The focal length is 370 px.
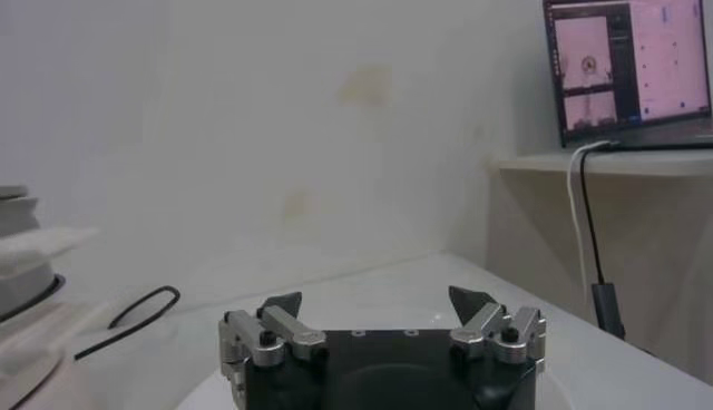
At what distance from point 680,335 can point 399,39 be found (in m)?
0.94

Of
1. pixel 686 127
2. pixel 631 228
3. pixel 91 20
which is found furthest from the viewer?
pixel 631 228

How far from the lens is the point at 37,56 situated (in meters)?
0.51

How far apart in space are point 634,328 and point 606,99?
1.733ft

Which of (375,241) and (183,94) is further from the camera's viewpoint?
(375,241)

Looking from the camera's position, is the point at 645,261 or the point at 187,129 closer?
the point at 187,129

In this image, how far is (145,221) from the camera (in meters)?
0.58

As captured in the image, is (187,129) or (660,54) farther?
(660,54)

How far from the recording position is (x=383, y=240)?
0.69 m

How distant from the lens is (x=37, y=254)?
23.0 cm

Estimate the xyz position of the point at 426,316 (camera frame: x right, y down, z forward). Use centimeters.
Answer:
(8.4, 13.2, 46.0)

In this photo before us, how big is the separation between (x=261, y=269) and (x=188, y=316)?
5.25 inches

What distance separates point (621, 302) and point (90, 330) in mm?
1048

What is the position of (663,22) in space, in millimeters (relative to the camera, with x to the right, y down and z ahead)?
(590, -367, 706)

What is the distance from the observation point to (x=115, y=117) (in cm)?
54.4

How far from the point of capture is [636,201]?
785 millimetres

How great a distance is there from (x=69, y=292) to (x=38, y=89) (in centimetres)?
30.2

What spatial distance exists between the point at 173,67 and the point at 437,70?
0.45 metres

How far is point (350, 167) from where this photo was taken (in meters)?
0.65

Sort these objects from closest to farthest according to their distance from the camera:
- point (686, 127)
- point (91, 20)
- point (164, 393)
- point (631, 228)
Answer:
1. point (164, 393)
2. point (91, 20)
3. point (686, 127)
4. point (631, 228)

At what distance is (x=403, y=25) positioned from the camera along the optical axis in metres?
0.64

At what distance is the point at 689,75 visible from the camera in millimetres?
727

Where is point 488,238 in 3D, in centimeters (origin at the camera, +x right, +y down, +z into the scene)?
(26.5, 5.5, 75.3)
